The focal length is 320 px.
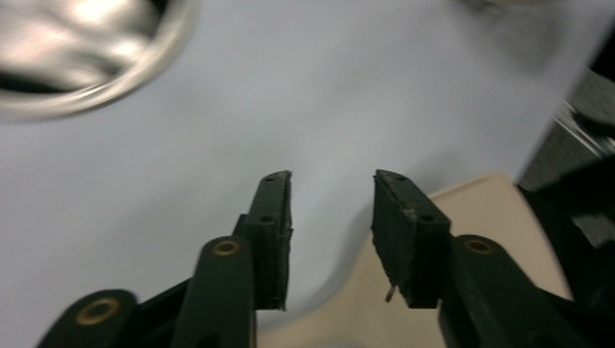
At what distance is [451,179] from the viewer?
188mm

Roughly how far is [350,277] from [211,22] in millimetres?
162

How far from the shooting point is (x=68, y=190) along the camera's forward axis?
149mm

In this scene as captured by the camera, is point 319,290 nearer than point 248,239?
No

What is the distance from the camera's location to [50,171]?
14.9 cm

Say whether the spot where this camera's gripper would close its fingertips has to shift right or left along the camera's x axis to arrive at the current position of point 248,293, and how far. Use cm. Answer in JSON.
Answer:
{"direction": "left", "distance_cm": 2.0}

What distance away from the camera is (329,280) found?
0.532 feet

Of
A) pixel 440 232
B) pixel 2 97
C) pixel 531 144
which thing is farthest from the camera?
pixel 531 144

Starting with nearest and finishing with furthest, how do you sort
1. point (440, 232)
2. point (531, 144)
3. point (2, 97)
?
point (440, 232), point (2, 97), point (531, 144)

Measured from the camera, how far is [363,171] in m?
0.178

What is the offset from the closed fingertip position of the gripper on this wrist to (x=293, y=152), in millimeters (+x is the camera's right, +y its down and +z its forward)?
(-17, -19, 60)

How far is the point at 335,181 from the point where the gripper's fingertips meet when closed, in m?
0.061

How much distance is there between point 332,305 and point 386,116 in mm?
111

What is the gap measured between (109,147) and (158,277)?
69 mm

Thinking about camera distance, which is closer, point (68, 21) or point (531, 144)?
point (68, 21)

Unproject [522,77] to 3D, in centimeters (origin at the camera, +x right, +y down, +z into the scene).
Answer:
(14.8, -6.7, 21.4)

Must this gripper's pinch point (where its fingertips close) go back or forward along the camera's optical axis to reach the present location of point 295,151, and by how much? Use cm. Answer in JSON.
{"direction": "forward", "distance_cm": 6.0}

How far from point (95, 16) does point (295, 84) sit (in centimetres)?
11.2

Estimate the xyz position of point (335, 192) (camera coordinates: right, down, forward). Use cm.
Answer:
(1.5, 1.0, 17.3)

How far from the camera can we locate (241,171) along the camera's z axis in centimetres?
16.6

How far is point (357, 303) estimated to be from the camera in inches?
6.35

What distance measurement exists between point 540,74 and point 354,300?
201mm

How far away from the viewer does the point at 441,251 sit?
72 mm

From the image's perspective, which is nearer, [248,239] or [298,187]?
[248,239]

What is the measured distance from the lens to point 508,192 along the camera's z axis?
0.630 ft

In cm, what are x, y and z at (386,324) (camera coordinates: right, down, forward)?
(4.1, 7.7, 16.2)

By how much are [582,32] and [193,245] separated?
307mm
